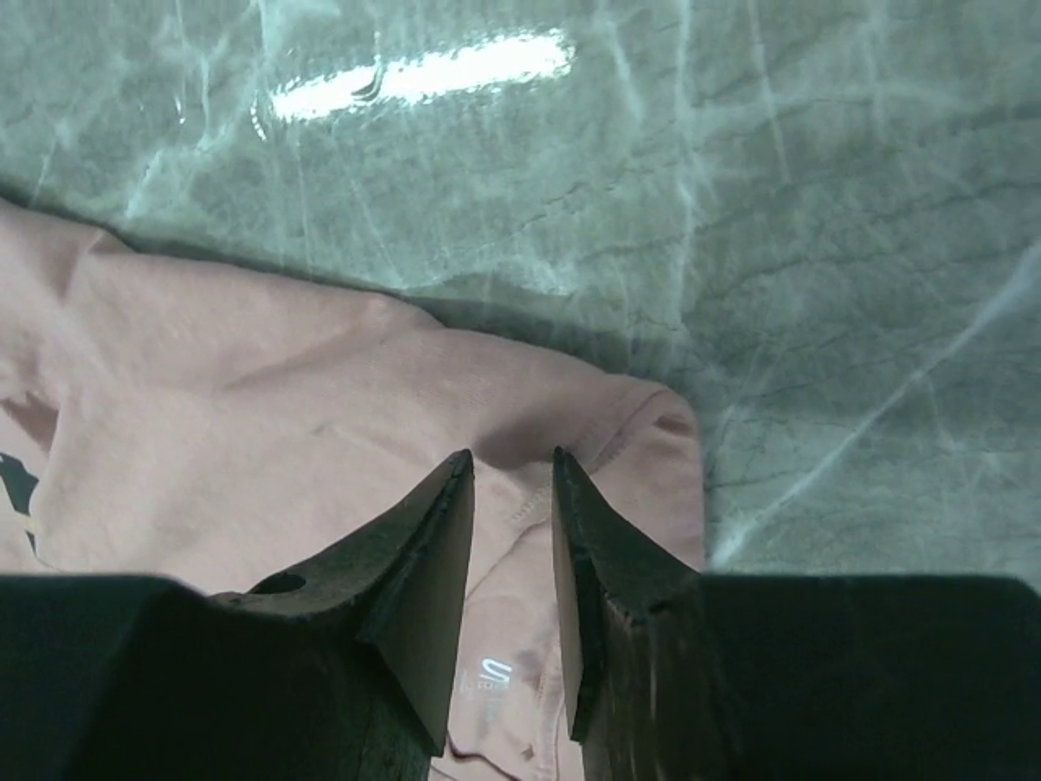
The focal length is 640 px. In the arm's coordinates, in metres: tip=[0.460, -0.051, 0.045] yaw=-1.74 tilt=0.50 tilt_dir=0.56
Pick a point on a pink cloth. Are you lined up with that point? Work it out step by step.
Pink cloth: pixel (212, 418)
Spot straight below the gripper: (534, 430)
Gap right in the picture ≈ -0.114 m
Gap up in the picture ≈ -0.022 m
Picture right, in the arm's axes = (cos(yaw), sin(yaw)) = (cos(-1.74), sin(-1.74)) = (-0.168, -0.986)
Picture up, in the arm's axes = (-sin(yaw), cos(yaw)) = (0.986, -0.168)
Move = gap right × picture right + gap up × picture up = -0.114 × (-0.168, -0.986) + (-0.022) × (0.986, -0.168) = (-0.003, 0.116) m
New position = tip + move = (0.460, -0.051) + (-0.003, 0.116) = (0.457, 0.065) m
Length of the move = √((-0.003)² + 0.116²) = 0.116 m
Lined up (within 0.02 m)? 0.116 ≥ 0.02, so no
